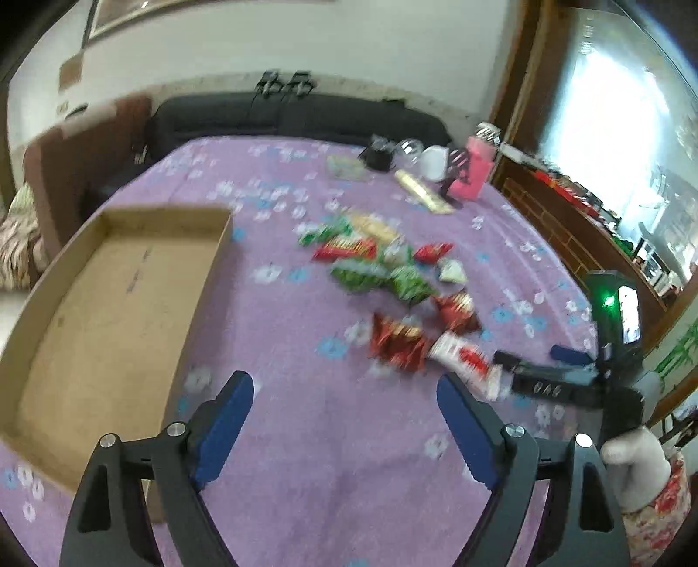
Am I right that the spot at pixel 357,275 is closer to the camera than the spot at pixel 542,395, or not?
Nope.
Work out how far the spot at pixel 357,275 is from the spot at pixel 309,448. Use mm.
146 mm
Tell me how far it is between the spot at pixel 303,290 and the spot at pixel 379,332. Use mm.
About 86 mm.
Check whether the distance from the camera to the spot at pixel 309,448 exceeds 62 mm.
Yep.
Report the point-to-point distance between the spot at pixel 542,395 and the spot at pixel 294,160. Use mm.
Around 558 mm.
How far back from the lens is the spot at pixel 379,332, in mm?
Approximately 206 mm.
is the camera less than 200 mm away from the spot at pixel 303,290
Nope.
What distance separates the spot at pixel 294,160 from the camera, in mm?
Depth: 494 mm.
